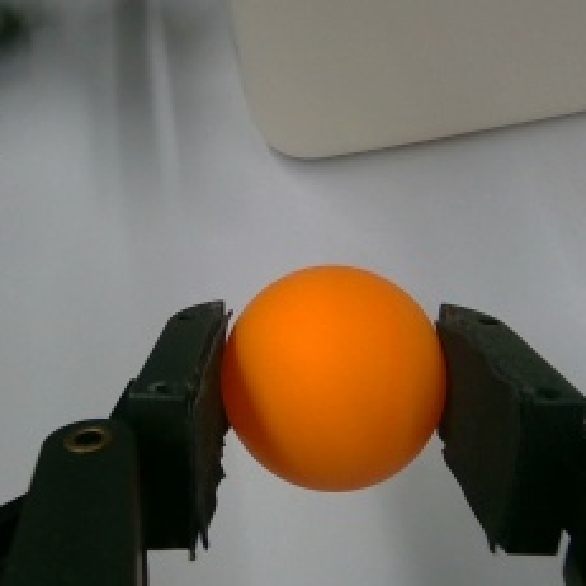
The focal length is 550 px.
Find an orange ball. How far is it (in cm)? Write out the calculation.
Pixel: (333, 358)
Opposite edges: (333, 267), (333, 488)
Size in the image = 488 − 267 = 221 px
Physical size ≈ 3.6 cm
Distance from the camera = focal length × physical size ÷ size in the image = 550 × 3.6 ÷ 221 = 9.0 cm
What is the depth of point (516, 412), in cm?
7.0
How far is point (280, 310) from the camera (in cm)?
9.0
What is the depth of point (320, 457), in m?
0.085
